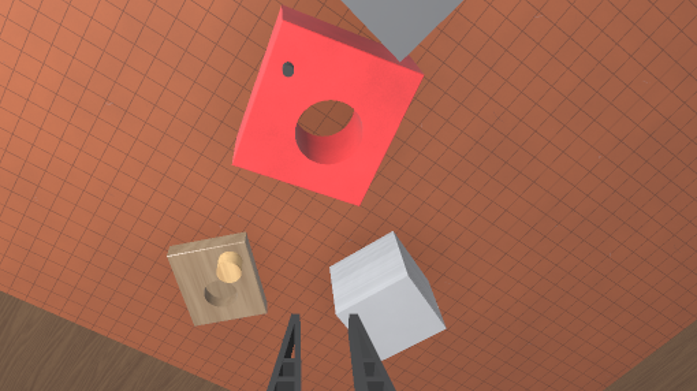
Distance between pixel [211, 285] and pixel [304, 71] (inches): 7
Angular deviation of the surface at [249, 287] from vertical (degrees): 89
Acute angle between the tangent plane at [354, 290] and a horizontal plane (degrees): 90
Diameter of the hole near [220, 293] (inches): 1
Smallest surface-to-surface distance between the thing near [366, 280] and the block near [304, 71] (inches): 2
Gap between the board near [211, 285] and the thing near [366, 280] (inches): 2
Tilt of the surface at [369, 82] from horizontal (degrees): 0
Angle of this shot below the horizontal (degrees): 61
